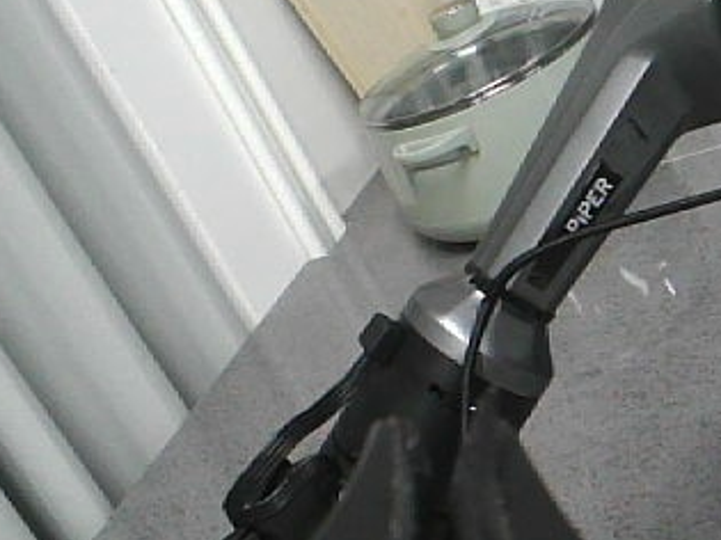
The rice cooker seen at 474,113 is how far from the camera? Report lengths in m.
0.874 metres
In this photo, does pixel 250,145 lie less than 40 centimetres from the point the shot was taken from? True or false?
false
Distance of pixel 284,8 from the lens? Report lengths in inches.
46.2 inches
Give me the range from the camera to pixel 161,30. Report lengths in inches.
40.3 inches
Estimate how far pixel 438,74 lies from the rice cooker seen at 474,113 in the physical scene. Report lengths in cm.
8.3 centimetres
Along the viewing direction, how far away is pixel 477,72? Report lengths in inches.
35.7 inches
